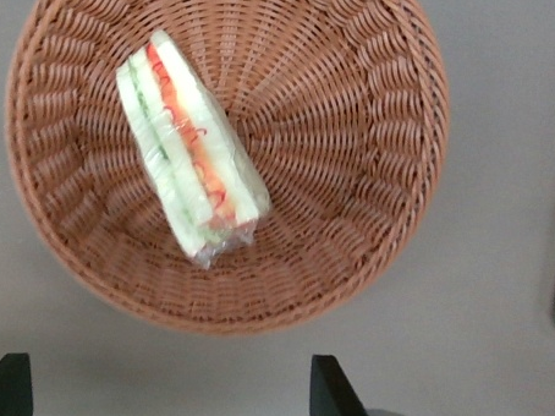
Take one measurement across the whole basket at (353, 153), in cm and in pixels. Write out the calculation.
Physical size ≈ 28.6 cm
Opposite edges: (6, 121), (446, 121)
Size in the image = 446 − 6 = 440 px
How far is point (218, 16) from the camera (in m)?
0.326
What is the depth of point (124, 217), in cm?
38.2
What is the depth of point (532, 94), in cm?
34.9
